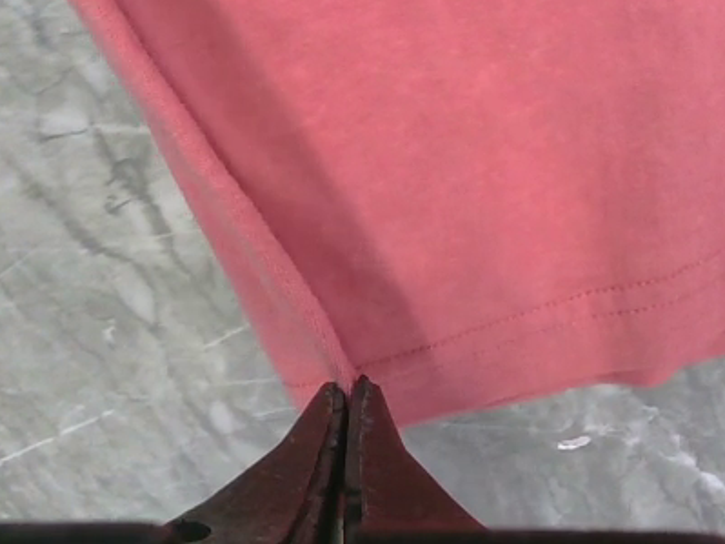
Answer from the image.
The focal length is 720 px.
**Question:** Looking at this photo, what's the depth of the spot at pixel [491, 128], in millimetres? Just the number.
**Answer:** 161

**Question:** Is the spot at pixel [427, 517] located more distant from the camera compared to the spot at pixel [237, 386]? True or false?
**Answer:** false

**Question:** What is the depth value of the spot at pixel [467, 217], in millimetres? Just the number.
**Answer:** 167

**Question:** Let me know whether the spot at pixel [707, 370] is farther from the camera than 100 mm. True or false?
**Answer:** true

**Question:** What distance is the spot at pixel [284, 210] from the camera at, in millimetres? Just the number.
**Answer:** 167

